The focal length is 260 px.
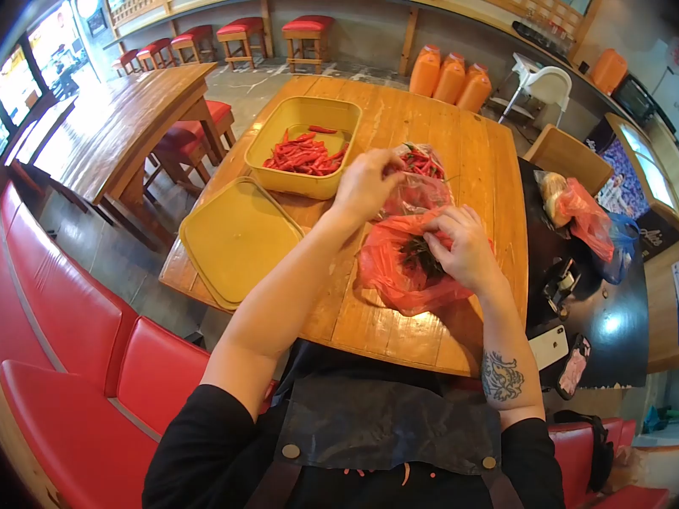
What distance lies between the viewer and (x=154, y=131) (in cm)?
55.2

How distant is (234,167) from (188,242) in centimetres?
16.5

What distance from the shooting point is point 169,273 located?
0.369m

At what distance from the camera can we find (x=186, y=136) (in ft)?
3.025

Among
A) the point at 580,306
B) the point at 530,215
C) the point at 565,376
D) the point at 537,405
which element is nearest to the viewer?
the point at 537,405

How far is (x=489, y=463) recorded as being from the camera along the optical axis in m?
0.171

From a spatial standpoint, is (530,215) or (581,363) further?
(530,215)

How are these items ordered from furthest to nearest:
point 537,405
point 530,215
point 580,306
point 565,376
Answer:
point 530,215, point 580,306, point 565,376, point 537,405

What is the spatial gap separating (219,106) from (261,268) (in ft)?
3.229

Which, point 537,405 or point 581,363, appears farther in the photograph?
point 581,363

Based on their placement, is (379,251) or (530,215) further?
(530,215)

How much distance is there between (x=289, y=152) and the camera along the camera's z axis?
0.427m

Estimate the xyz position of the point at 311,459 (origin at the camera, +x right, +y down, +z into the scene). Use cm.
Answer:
(-2.7, 17.7, 17.5)

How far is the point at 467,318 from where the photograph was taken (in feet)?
1.133

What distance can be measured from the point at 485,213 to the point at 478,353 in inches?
9.76

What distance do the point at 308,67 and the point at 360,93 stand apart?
5.655 feet

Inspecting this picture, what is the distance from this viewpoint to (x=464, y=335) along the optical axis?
1.095 ft

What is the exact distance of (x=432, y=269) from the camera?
1.214 ft

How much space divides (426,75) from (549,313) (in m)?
1.785

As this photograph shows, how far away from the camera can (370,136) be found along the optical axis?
1.577ft

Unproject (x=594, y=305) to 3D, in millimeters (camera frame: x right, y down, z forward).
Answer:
(625, 126, 405)

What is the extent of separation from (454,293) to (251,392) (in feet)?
0.957

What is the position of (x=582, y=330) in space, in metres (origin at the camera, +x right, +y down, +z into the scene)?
(0.542, 0.172, 0.379)
